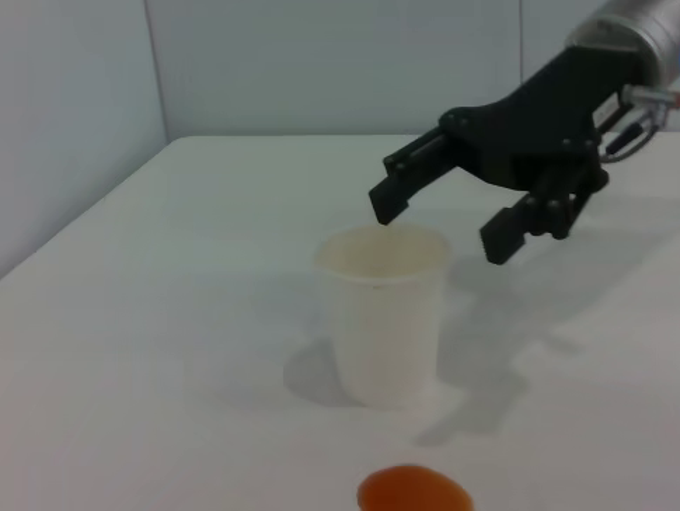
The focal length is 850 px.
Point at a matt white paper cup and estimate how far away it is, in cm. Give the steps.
Pixel: (384, 312)
Endpoints: (327, 315), (442, 315)
Apparent size = 442 − 327 = 115 px
True size ≈ 5.9 cm
Depth = focal length × true size / apparent size = 850 × 5.9 / 115 = 43.6 cm
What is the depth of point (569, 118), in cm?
40.4
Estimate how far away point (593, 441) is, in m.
0.422
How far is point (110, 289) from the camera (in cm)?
61.7
